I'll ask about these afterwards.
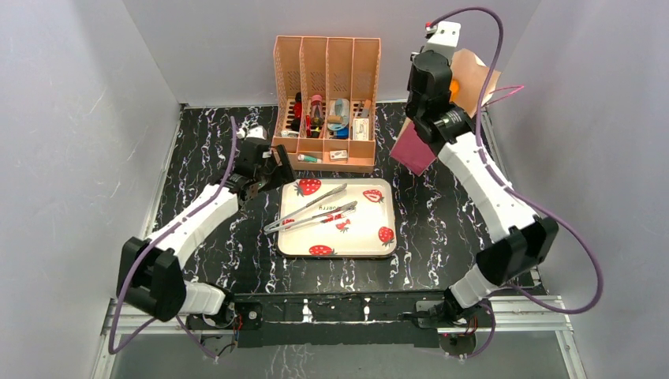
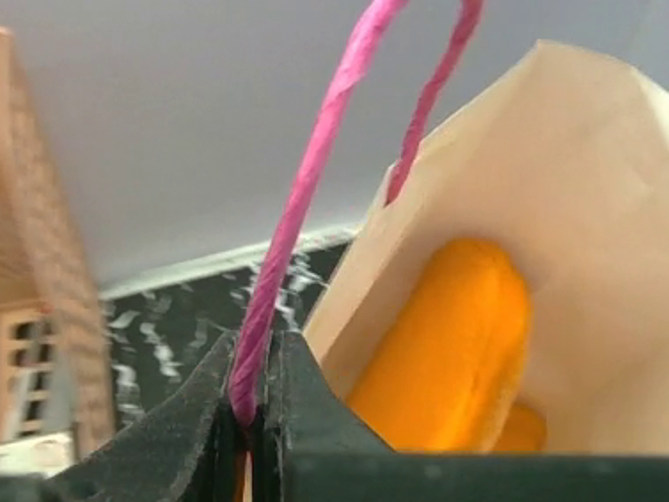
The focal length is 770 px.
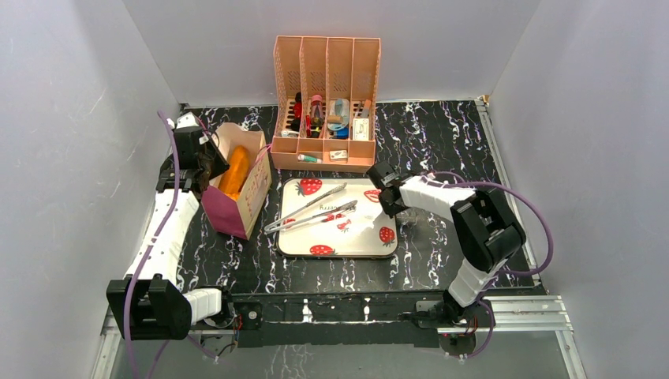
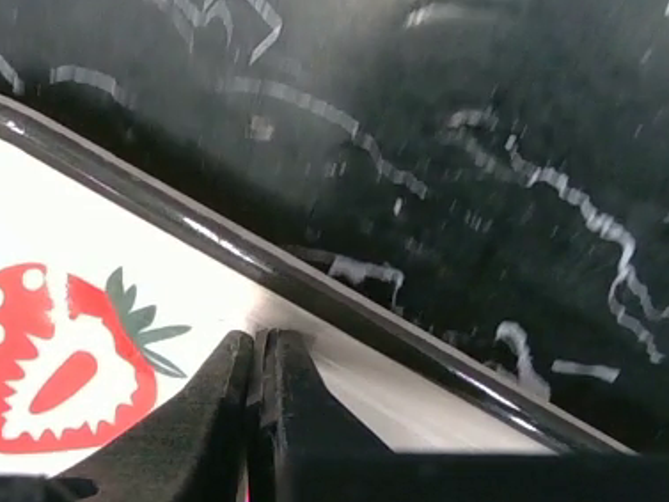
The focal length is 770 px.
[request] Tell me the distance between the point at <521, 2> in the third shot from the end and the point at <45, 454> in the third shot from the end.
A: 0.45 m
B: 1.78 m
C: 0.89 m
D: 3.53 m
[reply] A
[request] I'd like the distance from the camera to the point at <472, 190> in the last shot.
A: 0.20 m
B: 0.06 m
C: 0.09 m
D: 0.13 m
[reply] D
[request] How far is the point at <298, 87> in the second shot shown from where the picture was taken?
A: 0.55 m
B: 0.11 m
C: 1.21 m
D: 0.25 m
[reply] A
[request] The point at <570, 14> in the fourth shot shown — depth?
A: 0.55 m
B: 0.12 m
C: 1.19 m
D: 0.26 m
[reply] B
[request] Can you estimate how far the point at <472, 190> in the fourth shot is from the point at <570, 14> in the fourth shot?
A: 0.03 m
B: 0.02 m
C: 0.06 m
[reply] A
